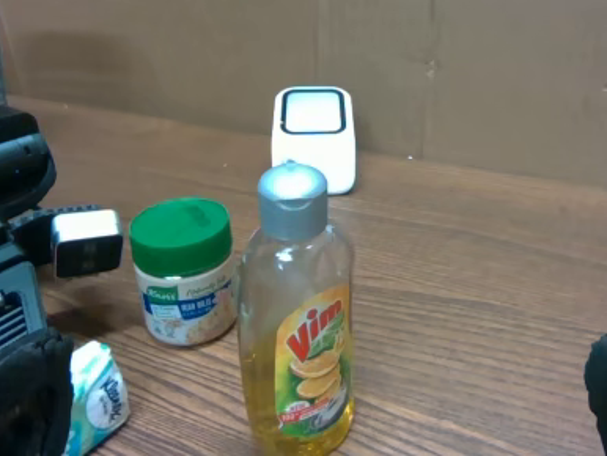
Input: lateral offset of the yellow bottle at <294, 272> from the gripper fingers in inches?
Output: 0.9 to the left
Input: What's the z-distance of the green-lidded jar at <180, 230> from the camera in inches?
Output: 13.1
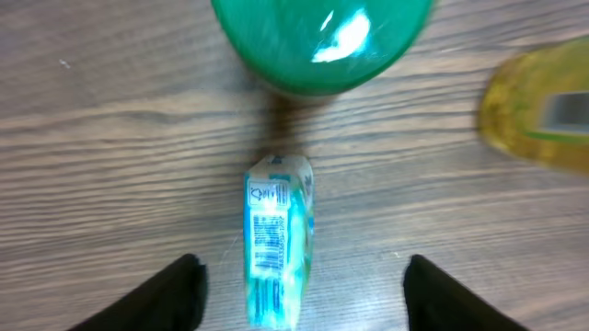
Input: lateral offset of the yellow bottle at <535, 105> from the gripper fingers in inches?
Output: 4.3 to the right
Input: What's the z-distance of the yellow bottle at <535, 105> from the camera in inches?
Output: 5.2
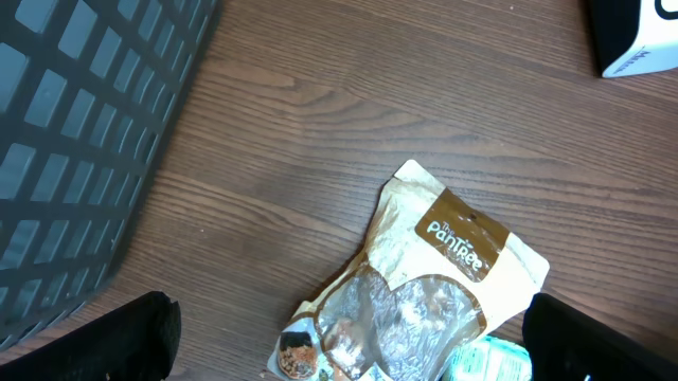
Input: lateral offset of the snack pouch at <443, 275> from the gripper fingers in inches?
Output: 3.4 to the right
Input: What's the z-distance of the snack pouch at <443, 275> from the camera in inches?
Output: 11.1
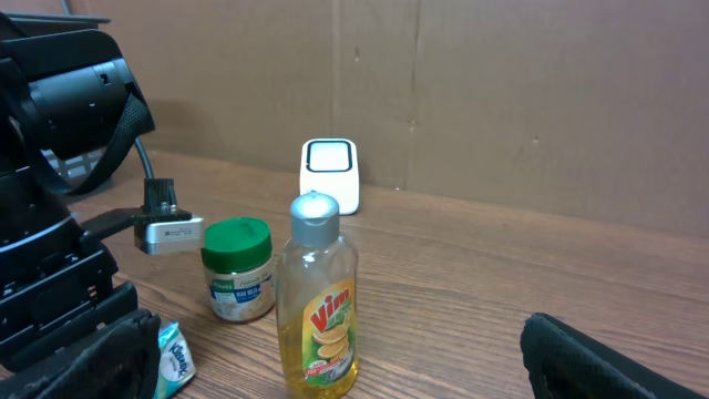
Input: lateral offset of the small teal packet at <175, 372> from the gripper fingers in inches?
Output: 5.4 to the left
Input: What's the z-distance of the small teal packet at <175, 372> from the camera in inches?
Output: 10.8
